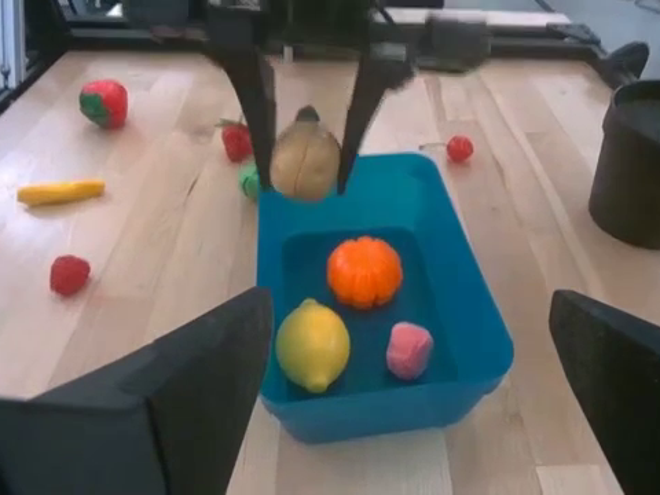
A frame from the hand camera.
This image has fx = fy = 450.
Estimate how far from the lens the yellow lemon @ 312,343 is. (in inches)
Estimated at 9.9 in.
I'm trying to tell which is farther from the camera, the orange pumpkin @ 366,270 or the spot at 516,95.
Looks like the spot at 516,95.
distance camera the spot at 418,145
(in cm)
The camera is 46.2 cm from the spot at 418,145.
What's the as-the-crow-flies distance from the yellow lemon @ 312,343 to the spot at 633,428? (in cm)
approx 18.8 cm
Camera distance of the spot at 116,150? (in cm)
The spot at 116,150 sits about 46.1 cm away.
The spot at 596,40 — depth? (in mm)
Its depth is about 616 mm.
